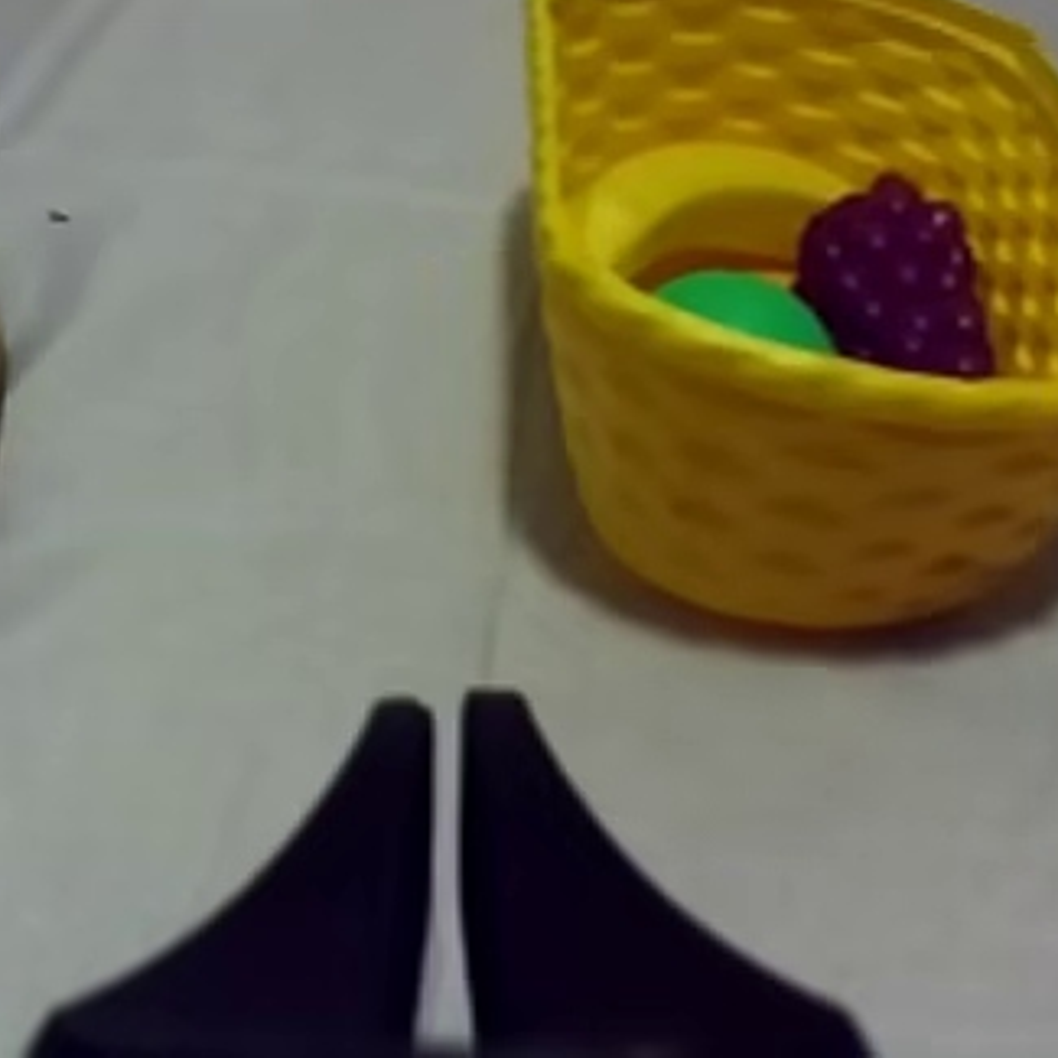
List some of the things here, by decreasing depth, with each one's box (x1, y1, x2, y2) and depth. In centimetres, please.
- green toy ball: [658, 270, 837, 355]; 40.9 cm
- purple toy grapes: [794, 173, 996, 378]; 37.4 cm

